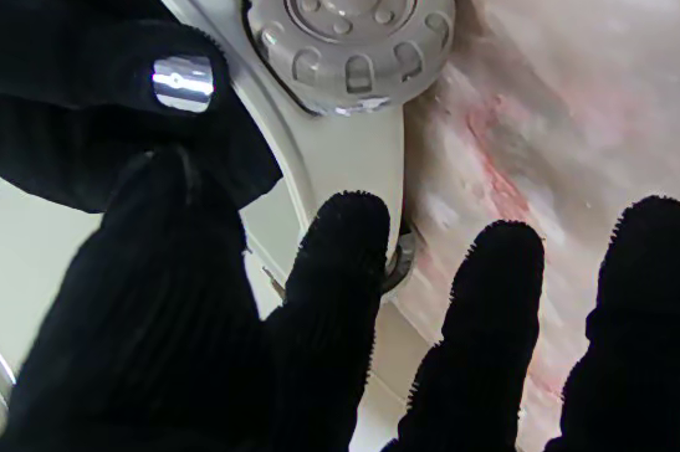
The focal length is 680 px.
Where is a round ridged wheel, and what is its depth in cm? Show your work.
Location: (349, 18)
Opposite edges: (245, 23), (455, 17)
Span in pixels = √((455 - 245)² + (23 - 17)²) = 210 px
Real span ≈ 5.6 cm
Distance = focal length × real span / span in pixels = 680 × 5.6 / 210 = 18.1 cm
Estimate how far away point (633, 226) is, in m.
0.126
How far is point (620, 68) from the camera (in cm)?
16.2
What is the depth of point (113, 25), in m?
0.154
